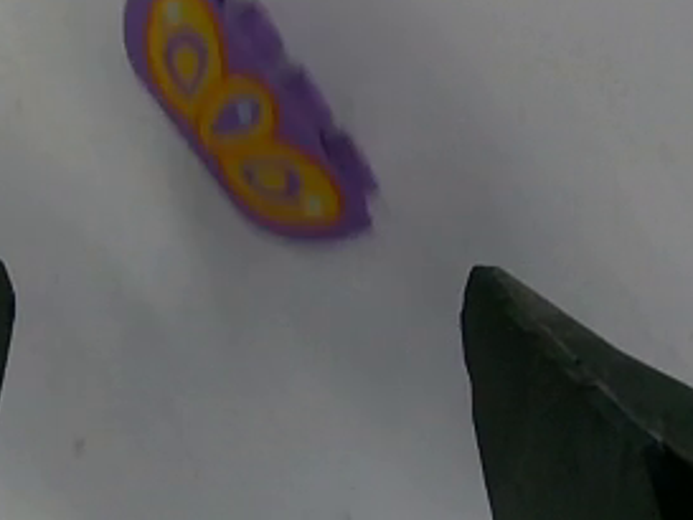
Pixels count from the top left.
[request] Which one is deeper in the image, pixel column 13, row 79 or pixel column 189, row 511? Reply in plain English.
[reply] Depth comparison of pixel column 189, row 511 and pixel column 13, row 79: the farther is pixel column 189, row 511.
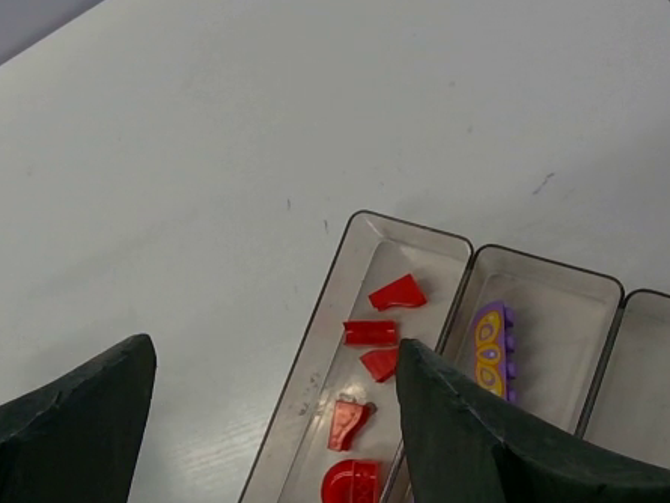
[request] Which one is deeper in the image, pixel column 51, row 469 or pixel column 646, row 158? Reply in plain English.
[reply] Depth comparison of pixel column 646, row 158 and pixel column 51, row 469: the farther is pixel column 646, row 158.
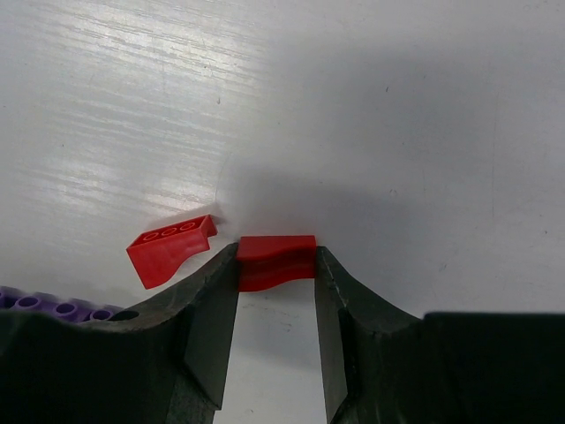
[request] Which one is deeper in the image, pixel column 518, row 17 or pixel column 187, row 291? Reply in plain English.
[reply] Depth comparison of pixel column 187, row 291 and pixel column 518, row 17: the farther is pixel column 518, row 17.
